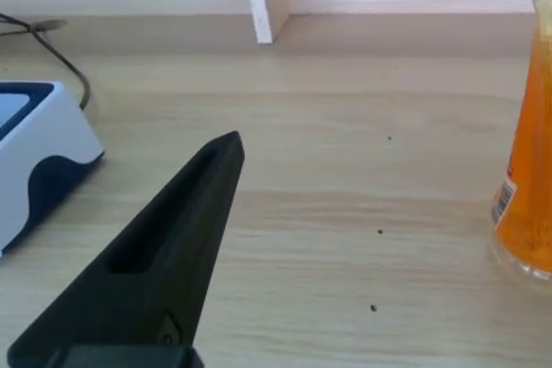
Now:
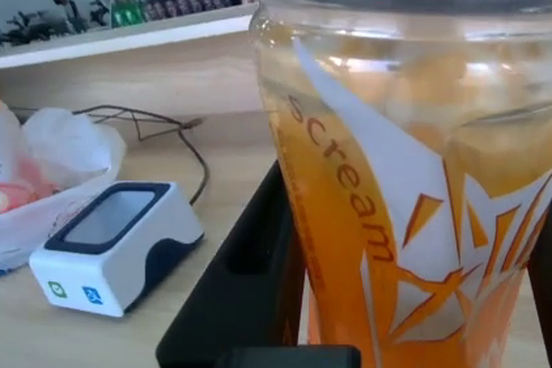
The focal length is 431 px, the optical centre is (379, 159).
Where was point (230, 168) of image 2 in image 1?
[117, 77]
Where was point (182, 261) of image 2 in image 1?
[79, 186]
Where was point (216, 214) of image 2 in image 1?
[113, 130]
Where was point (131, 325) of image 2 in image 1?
[14, 268]
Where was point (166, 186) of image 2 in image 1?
[47, 87]
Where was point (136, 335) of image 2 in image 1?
[28, 280]
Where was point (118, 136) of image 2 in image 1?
out of view
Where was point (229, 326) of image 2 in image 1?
on the gripper
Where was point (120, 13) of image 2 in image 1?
out of view
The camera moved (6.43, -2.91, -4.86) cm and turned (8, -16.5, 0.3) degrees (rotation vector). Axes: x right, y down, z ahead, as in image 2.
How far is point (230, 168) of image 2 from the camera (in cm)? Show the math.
Match in image 1: (117, 77)
Lens distortion: small
Corrected for the turn = (117, 77) rotated by (-8, 16.5, -0.3) degrees = (268, 145)
Parallax in x = 268 − 230 = 38 px
Pixels from centre = 268 − 379 = -111 px
Depth = (focal length × move right − pixels from centre × move ahead) ÷ parallax = (431 × 6.43 − (-111) × (-4.86)) ÷ 38 = (2771.33 − 539.46) ÷ 38 = 2231.87 ÷ 38 = 58.7 cm
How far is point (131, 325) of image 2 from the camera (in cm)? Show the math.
Match in image 1: (14, 268)
Lens distortion: small
Corrected for the turn = (14, 268) rotated by (-8, 16.5, -0.3) degrees = (180, 311)
Parallax in x = 180 − 131 = 49 px
Pixels from centre = 180 − 379 = -199 px
Depth = (focal length × move right − pixels from centre × move ahead) ÷ parallax = (431 × 6.43 − (-199) × (-4.86)) ÷ 49 = (2771.33 − 967.14) ÷ 49 = 1804.19 ÷ 49 = 36.8 cm
